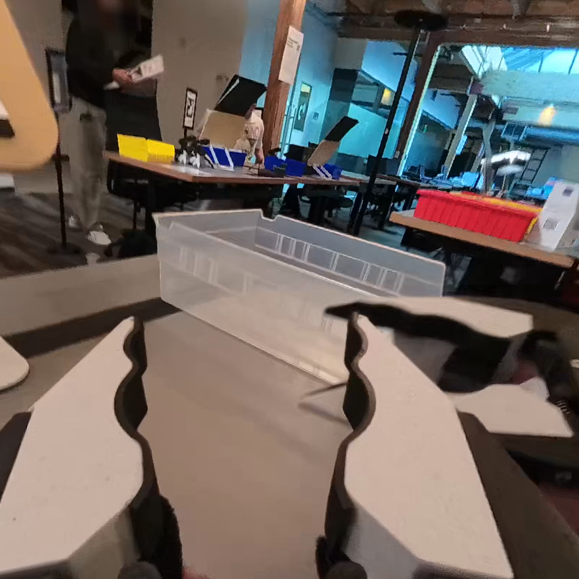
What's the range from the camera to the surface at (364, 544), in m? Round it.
0.06 m
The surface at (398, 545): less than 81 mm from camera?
Yes
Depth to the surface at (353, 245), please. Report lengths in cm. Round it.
56 cm
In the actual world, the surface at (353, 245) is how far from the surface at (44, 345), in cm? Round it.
39 cm
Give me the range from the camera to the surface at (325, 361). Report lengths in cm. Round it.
38 cm
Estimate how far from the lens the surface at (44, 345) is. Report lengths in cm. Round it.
34 cm
